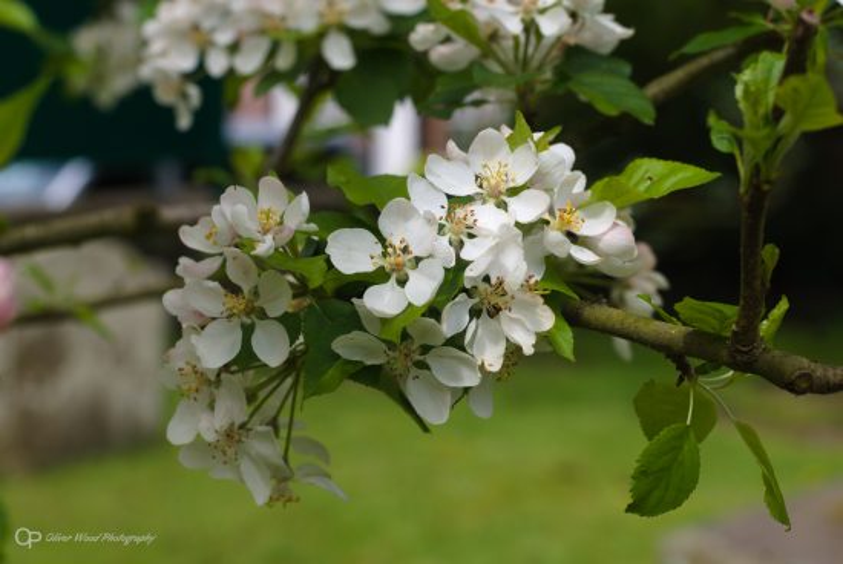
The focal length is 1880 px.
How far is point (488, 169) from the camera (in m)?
0.56
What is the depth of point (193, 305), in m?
0.56
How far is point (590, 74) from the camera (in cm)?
68.0
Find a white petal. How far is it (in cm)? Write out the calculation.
Position in the image: (360, 348)
Edges: (333, 342), (385, 353)
Span in pixels = √((385 − 333)² + (353 − 342)²) = 53 px
Physical span ≈ 1.5 cm
Depth = focal length × physical span ÷ span in pixels = 1880 × 1.5 ÷ 53 = 53.2 cm
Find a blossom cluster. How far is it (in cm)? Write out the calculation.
Position in the image: (403, 308)
Edges: (169, 382), (624, 212)
Span in pixels = √((624 − 169)² + (382 − 212)²) = 486 px
Physical span ≈ 14.4 cm
Depth = focal length × physical span ÷ span in pixels = 1880 × 14.4 ÷ 486 = 55.7 cm
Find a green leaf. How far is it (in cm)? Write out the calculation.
Position in the image: (649, 181)
Edges: (592, 192), (719, 173)
Span in pixels = √((719 − 592)² + (192 − 173)²) = 128 px
Physical span ≈ 3.9 cm
Depth = focal length × physical span ÷ span in pixels = 1880 × 3.9 ÷ 128 = 57.3 cm
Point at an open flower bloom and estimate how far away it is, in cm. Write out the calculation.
Position in the image: (416, 363)
Edges: (341, 336), (475, 385)
Span in pixels = √((475 − 341)² + (385 − 336)²) = 143 px
Physical span ≈ 4.2 cm
Depth = focal length × physical span ÷ span in pixels = 1880 × 4.2 ÷ 143 = 55.2 cm
